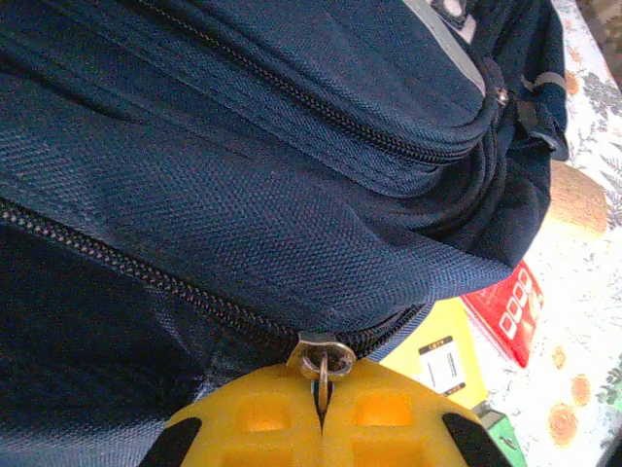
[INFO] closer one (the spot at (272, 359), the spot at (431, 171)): spot at (272, 359)
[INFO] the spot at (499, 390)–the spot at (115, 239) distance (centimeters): 32.0
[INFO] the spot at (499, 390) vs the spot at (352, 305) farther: spot at (499, 390)
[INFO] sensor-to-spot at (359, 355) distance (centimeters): 8.6
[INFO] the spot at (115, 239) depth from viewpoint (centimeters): 7.0
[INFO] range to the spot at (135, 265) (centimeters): 7.2
